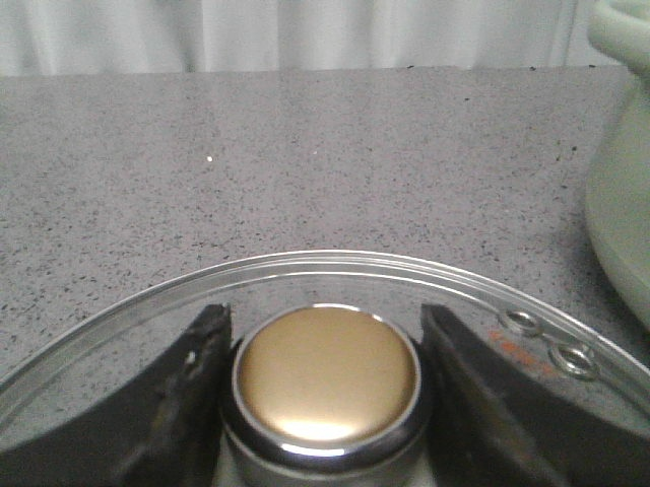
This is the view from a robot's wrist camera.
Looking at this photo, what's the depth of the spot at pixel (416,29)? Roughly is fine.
53 cm
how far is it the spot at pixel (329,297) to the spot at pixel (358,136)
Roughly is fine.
19 cm
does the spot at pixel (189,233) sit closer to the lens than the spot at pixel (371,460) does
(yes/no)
no
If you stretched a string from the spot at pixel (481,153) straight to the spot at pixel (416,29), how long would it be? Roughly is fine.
22 cm
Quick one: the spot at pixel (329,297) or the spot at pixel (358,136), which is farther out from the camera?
the spot at pixel (358,136)
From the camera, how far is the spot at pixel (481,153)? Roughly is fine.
36 cm
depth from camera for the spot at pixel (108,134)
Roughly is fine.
40 cm
